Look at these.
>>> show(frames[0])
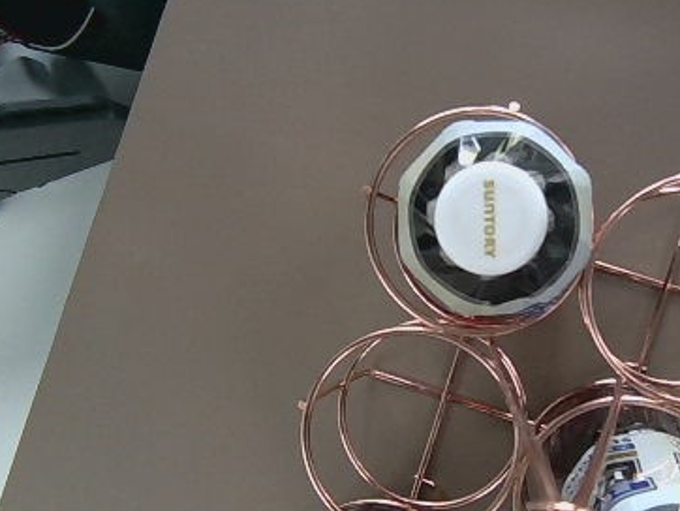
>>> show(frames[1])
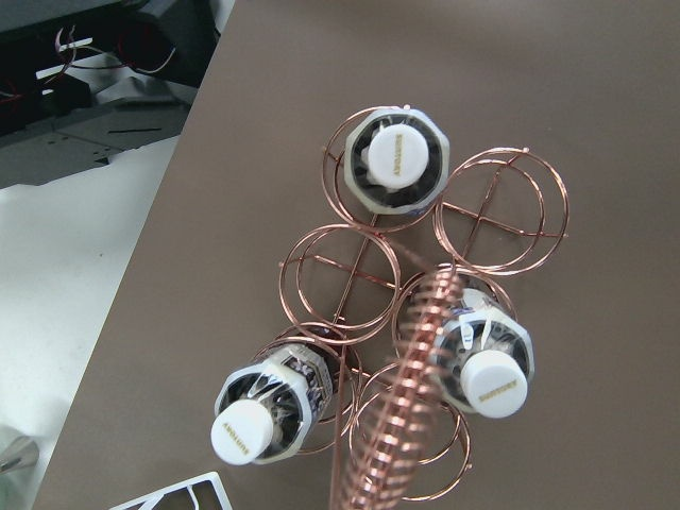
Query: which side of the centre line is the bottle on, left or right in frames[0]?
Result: Right.
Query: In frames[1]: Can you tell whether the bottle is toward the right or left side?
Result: Right.
